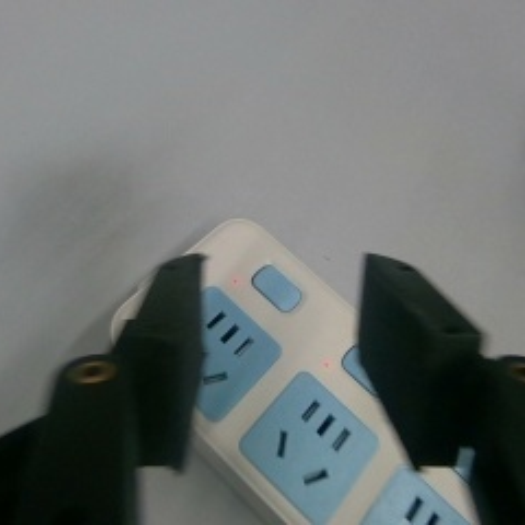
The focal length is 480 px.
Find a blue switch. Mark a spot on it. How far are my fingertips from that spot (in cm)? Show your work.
Where the fingertips would meet: pixel (281, 294), depth ≈ 11.4 cm
Blue switch: pixel (274, 285), depth ≈ 17.1 cm
Forward = object depth - fingertip depth = 17.1 - 11.4 = 5.7 cm
Right of the fingertips ≈ 0.3 cm
Down from the fingertips ≈ 0.1 cm
Distance = sqrt(forward^2 + right^2 + down^2) = sqrt(5.7^2 + 0.3^2 + 0.1^2) = 5.7 cm
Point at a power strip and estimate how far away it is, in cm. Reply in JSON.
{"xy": [296, 436], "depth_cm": 14.8}
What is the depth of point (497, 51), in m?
0.316
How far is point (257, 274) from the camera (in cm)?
17.2
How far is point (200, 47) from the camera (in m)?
0.264
